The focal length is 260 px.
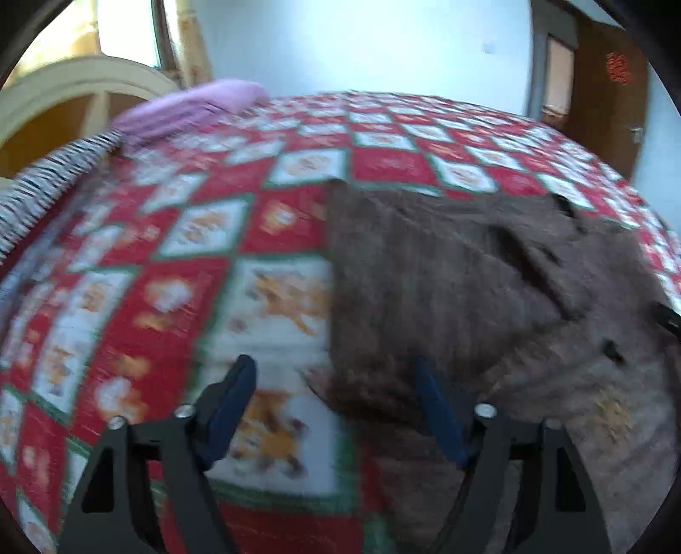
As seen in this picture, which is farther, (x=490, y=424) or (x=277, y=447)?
(x=277, y=447)

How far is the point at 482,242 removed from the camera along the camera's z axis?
7.02 inches

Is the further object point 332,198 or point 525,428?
point 332,198

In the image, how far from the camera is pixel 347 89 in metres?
1.46

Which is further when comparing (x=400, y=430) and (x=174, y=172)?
(x=174, y=172)

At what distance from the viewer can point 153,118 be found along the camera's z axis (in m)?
0.56

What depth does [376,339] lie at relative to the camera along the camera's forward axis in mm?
124

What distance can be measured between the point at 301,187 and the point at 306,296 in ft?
0.47

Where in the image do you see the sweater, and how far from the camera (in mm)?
(447, 277), 148 mm

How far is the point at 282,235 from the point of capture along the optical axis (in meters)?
0.20

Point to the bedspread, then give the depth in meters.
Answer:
(170, 298), 0.166 meters

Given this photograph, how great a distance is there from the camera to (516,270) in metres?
0.15

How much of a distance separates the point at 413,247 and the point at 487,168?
0.862 feet

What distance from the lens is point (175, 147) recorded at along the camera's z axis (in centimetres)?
49.2

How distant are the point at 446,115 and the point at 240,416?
750 millimetres

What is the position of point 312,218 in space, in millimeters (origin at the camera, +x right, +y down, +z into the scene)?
(-17, -61, 213)

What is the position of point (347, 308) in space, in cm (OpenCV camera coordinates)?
(0.8, 1.0, 14.0)

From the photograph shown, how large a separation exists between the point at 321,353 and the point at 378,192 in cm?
15.2

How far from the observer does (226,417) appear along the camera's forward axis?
0.07 metres
